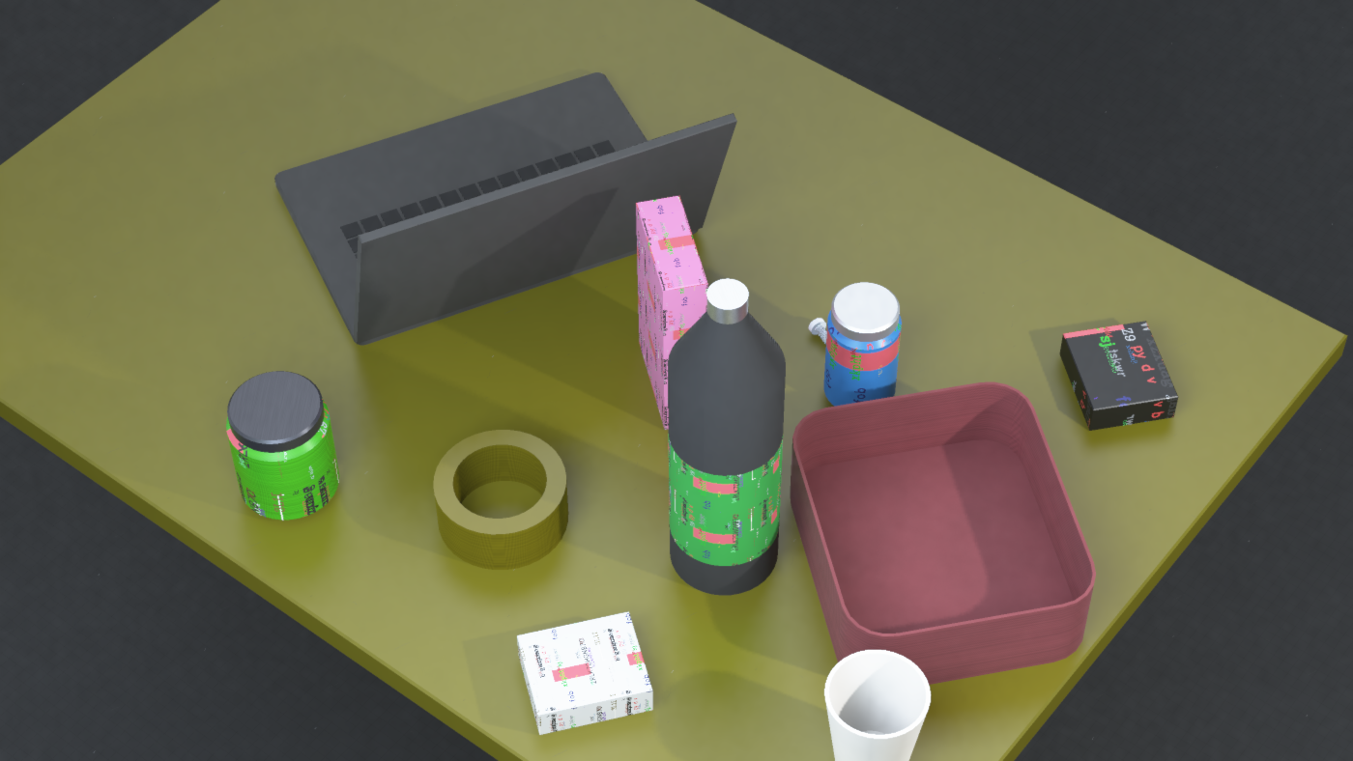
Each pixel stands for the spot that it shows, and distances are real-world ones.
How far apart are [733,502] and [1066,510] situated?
0.272m

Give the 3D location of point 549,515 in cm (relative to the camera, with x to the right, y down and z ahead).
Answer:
(-10.1, 10.8, 205.3)

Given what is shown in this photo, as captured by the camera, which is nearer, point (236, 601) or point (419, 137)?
point (419, 137)

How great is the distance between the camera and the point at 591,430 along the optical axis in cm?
217.1

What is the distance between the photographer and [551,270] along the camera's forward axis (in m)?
2.257

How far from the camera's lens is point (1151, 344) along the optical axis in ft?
7.192

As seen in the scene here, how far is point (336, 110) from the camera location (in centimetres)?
242.4

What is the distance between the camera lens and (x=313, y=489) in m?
2.088

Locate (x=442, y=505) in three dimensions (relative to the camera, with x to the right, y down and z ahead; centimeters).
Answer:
(-18.8, 10.0, 206.0)

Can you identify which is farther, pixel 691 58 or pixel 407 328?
pixel 691 58

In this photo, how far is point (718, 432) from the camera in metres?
1.902

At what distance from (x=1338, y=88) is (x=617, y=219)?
144.0 centimetres

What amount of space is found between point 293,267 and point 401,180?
0.133 m

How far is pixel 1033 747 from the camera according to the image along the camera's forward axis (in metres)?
2.670

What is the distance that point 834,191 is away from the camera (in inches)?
92.58

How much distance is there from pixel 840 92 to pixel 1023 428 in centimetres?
46.8

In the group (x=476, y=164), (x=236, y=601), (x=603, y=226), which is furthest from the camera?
(x=236, y=601)

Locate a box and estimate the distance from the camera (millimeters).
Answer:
[666, 287], 2038 millimeters
